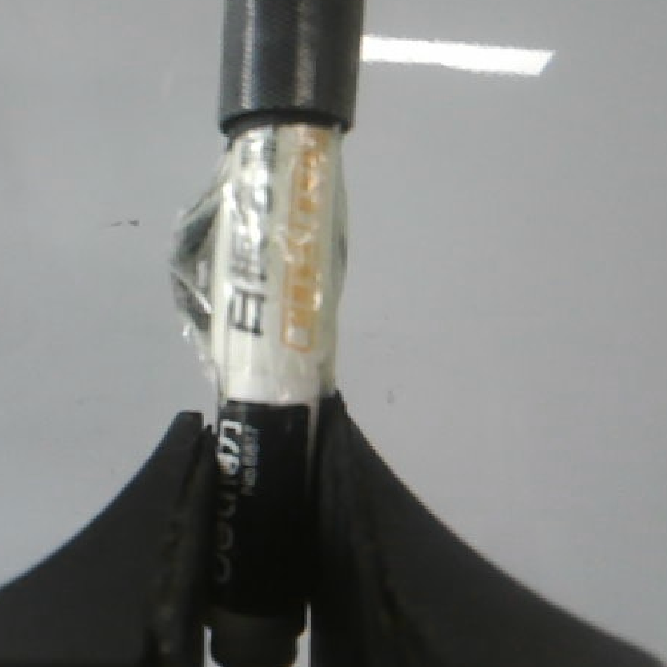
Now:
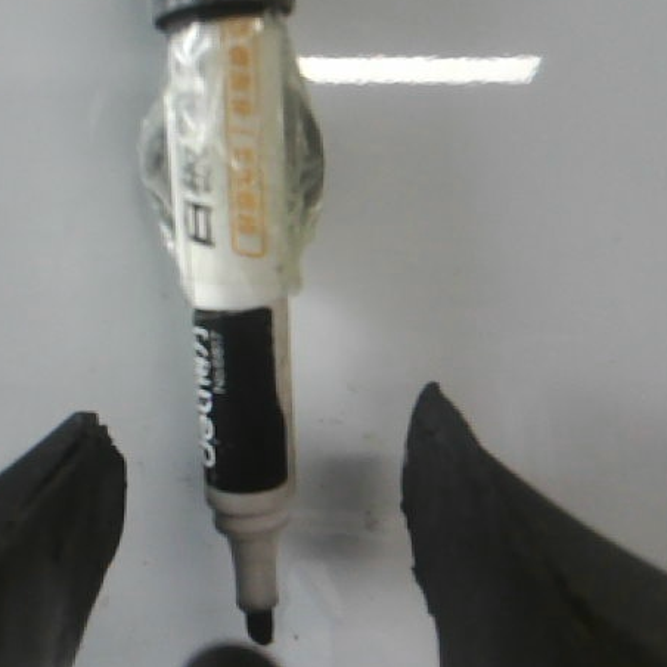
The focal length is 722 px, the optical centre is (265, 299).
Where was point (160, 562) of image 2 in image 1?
hidden
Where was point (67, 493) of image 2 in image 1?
on the gripper
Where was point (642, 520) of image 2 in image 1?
[544, 410]
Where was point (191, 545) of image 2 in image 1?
hidden
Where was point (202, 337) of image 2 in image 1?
moved
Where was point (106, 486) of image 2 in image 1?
on the gripper
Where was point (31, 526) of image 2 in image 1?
on the gripper
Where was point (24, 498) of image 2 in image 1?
on the gripper
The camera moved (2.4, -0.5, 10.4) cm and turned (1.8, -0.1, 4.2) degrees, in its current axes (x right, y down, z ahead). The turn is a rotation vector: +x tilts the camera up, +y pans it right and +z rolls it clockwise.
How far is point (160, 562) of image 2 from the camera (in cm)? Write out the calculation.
Same point in image 1: hidden, so can't triangulate
Estimated depth ≈ 14.4 cm
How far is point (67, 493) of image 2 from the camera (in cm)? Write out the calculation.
Same point in image 1: it moves with the camera, so can't triangulate
Estimated depth ≈ 9.7 cm
